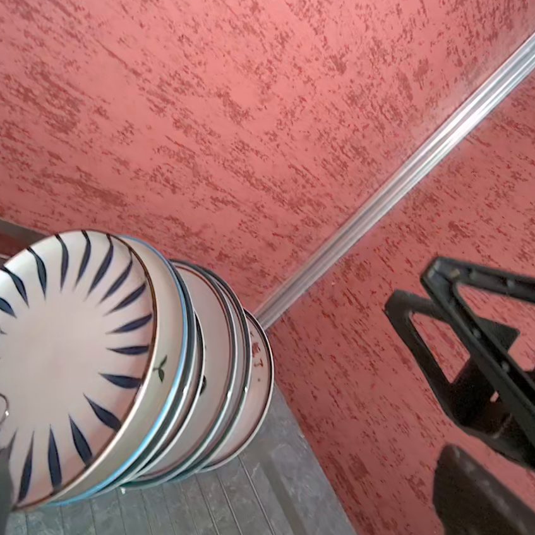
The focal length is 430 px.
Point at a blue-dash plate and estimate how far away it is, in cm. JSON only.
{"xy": [57, 335], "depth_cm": 34.8}
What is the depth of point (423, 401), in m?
0.758
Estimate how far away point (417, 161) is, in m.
0.865
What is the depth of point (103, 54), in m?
0.459
